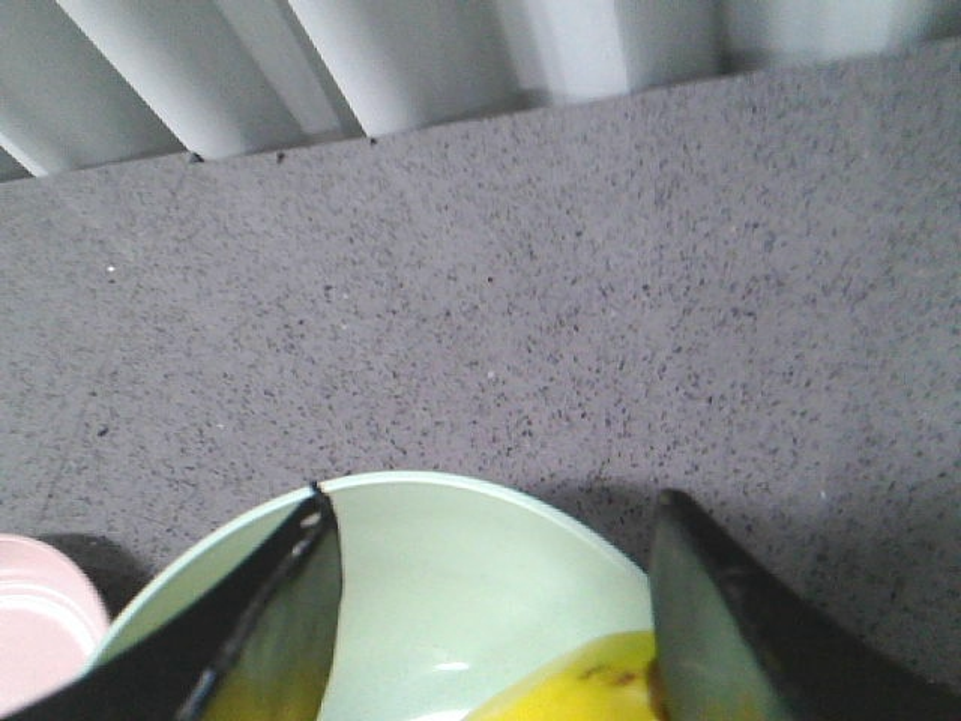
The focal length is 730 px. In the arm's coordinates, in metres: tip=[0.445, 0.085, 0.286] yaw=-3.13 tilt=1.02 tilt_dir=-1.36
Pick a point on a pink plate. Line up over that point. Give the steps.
Pink plate: at (54, 622)
Going straight down, the gripper lands at: (582, 641)
Offset right in the picture ≈ -0.241 m
Offset up in the picture ≈ 0.053 m
Picture right, in the arm's axes = (cos(yaw), sin(yaw)) = (cos(-3.13), sin(-3.13)) = (-1.000, -0.012)
Picture up, in the arm's axes = (-sin(yaw), cos(yaw)) = (0.012, -1.000)
Move = offset right × picture right + offset up × picture up = -0.241 × (-1.000, -0.012) + 0.053 × (0.012, -1.000) = (0.242, -0.050) m
Target = tip + move = (0.445, 0.085) + (0.242, -0.050) = (0.687, 0.035) m
Length of the move = √(0.242² + (-0.050)²) = 0.247 m
Lined up to begin with (within 0.02 m)? 0.247 ≥ 0.02, so no
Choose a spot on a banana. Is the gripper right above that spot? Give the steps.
Banana: at (598, 682)
Going straight down, the gripper lands at: (582, 641)
Offset right in the picture ≈ 0.004 m
Offset up in the picture ≈ -0.010 m
Picture right, in the arm's axes = (cos(yaw), sin(yaw)) = (cos(-3.13), sin(-3.13)) = (-1.000, -0.012)
Picture up, in the arm's axes = (-sin(yaw), cos(yaw)) = (0.012, -1.000)
Move = offset right × picture right + offset up × picture up = 0.004 × (-1.000, -0.012) + (-0.010) × (0.012, -1.000) = (-0.004, 0.010) m
Target = tip + move = (0.445, 0.085) + (-0.004, 0.010) = (0.441, 0.095) m
Length of the move = √((-0.004)² + 0.010²) = 0.011 m
Lined up (within 0.02 m)? 0.011 < 0.02, so yes
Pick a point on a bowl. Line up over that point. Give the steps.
Bowl: at (472, 582)
Going straight down, the gripper lands at: (582, 641)
Offset right in the picture ≈ -0.044 m
Offset up in the picture ≈ 0.034 m
Picture right, in the arm's axes = (cos(yaw), sin(yaw)) = (cos(-3.13), sin(-3.13)) = (-1.000, -0.012)
Picture up, in the arm's axes = (-sin(yaw), cos(yaw)) = (0.012, -1.000)
Move = offset right × picture right + offset up × picture up = -0.044 × (-1.000, -0.012) + 0.034 × (0.012, -1.000) = (0.044, -0.033) m
Target = tip + move = (0.445, 0.085) + (0.044, -0.033) = (0.489, 0.052) m
Length of the move = √(0.044² + (-0.033)²) = 0.055 m
Lined up to begin with (within 0.02 m)? 0.055 ≥ 0.02, so no
